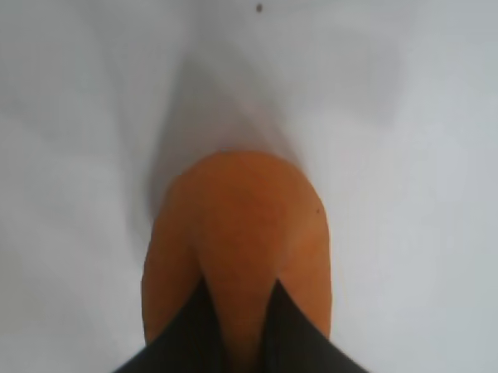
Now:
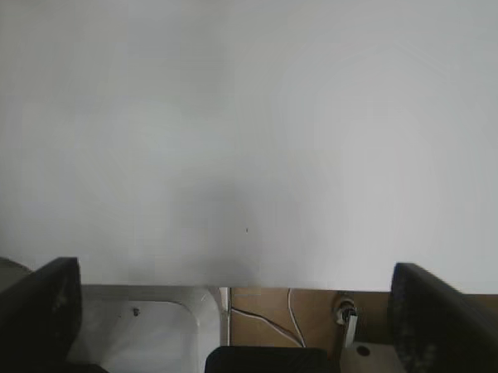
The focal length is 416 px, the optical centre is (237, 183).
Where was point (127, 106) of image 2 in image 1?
out of view
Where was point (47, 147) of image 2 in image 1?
out of view
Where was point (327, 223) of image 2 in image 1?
out of view
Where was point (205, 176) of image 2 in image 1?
out of view
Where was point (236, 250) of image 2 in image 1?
out of view
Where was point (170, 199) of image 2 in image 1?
out of view
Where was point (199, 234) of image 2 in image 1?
out of view
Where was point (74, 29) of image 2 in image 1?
out of view
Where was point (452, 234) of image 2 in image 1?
out of view
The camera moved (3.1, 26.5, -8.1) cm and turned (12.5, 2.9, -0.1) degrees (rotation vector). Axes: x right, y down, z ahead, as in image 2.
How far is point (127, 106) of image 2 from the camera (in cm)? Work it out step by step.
Same point in image 1: out of view, so can't triangulate
Depth ≈ 29.3 cm
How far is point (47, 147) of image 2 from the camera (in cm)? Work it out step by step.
Same point in image 1: out of view, so can't triangulate
Depth ≈ 30.6 cm
